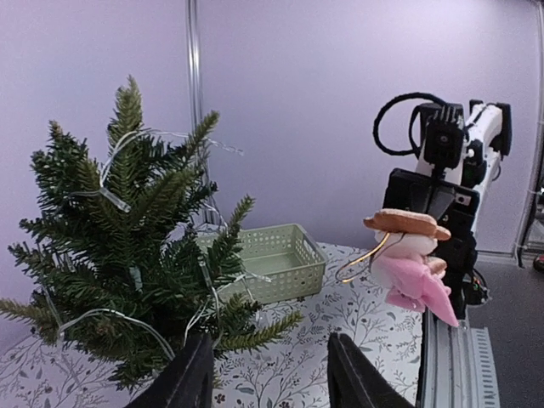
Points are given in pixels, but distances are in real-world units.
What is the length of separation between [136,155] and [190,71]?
0.80m

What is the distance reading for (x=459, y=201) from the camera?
0.25 metres

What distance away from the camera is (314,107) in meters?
0.77

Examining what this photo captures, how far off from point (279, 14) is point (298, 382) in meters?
0.88

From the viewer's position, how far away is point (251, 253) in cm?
74.5

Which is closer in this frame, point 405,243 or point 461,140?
point 405,243

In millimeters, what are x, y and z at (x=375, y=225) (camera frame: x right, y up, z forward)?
(75, -18, 197)

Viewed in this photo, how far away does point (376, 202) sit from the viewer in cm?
78.1

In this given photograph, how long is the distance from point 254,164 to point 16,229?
0.69 m

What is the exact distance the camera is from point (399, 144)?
0.70 metres

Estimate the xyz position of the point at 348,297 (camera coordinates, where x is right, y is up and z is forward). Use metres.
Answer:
(0.169, -0.206, 0.579)

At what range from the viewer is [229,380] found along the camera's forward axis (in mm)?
392

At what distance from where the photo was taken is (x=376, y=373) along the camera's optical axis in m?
0.07

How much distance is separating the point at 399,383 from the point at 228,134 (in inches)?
32.27

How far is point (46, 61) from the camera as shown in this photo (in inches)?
17.60

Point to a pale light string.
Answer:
(115, 200)

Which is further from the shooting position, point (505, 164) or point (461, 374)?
point (505, 164)

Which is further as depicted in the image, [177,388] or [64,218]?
[64,218]
